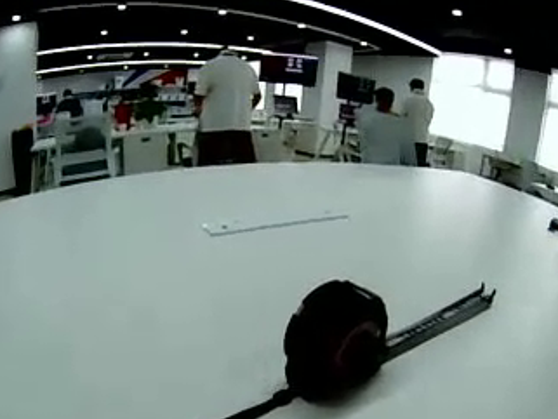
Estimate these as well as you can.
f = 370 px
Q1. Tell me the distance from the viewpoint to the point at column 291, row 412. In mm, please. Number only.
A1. 245

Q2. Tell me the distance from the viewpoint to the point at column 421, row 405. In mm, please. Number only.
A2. 253

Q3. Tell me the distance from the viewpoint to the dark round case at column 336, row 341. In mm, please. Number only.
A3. 245

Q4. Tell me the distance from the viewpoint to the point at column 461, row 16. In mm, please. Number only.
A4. 4162

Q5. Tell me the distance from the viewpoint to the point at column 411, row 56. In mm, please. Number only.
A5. 6111

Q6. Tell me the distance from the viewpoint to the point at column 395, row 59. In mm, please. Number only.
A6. 6399

